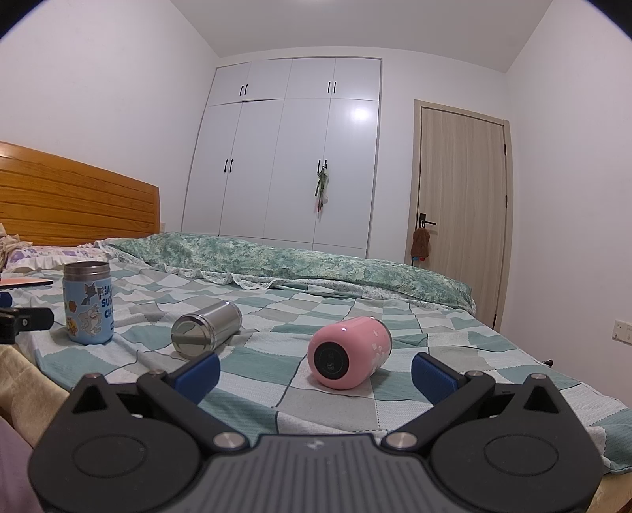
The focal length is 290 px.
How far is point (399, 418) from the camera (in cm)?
26.7
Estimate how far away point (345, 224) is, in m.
2.31
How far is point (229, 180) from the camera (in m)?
2.45
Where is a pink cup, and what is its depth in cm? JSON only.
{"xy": [345, 351], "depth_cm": 32.3}
